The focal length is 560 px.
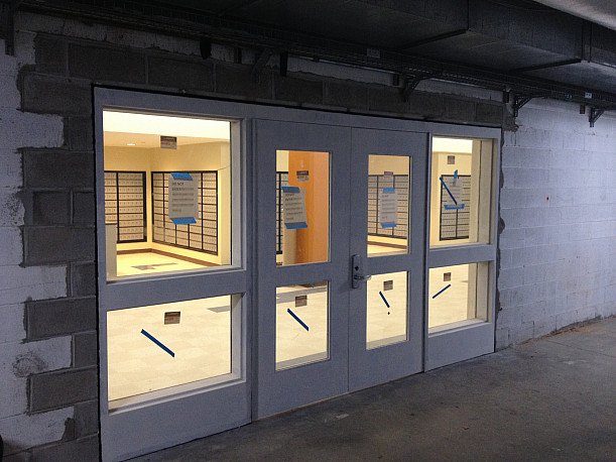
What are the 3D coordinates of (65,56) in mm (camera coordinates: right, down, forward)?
(-1261, -903, 2902)

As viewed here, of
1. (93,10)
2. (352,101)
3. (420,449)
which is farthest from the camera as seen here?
(352,101)

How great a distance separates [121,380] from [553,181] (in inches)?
181

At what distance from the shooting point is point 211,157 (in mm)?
3648

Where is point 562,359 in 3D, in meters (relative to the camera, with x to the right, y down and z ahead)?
(2.37, 1.20, 5.21)

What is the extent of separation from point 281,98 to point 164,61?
2.74 ft

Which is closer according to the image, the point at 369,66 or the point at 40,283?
the point at 40,283

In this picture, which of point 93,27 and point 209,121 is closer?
point 93,27

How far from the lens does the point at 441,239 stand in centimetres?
497

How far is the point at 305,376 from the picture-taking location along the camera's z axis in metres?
4.01

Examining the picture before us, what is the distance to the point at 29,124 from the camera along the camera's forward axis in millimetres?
2828

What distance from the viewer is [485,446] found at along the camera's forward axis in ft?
11.5

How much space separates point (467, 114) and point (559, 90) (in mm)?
1032

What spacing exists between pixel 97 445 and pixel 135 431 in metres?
0.22

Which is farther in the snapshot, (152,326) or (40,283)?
(152,326)

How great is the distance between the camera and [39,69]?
283cm

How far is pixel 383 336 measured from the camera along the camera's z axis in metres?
4.57

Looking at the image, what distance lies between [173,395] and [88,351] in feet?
2.11

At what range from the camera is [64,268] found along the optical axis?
2.97m

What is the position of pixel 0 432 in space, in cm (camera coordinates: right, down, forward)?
(-156, 102, 283)

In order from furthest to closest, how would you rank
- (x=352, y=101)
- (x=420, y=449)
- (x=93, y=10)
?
(x=352, y=101) → (x=420, y=449) → (x=93, y=10)

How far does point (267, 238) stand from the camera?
3760mm

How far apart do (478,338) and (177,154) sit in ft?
10.8
